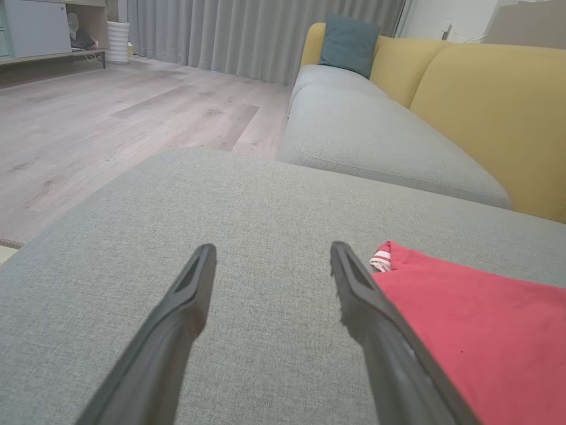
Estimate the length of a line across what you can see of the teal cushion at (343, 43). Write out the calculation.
Real size ~ 43.0 cm
Endpoints: (323, 39), (373, 51)
Apparent size = sqrt((373 - 323)**2 + (51 - 39)**2) = 51 px
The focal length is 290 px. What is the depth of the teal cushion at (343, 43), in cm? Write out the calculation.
Depth = focal length * real size / apparent size = 290 * 43.0 / 51 = 244.5 cm
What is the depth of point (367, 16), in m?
3.057
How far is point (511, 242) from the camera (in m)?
0.364
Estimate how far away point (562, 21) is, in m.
1.017
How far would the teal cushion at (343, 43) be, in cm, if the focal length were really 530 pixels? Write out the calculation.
Depth = focal length * real size / apparent size = 530 * 43.0 / 51 = 446.9 cm
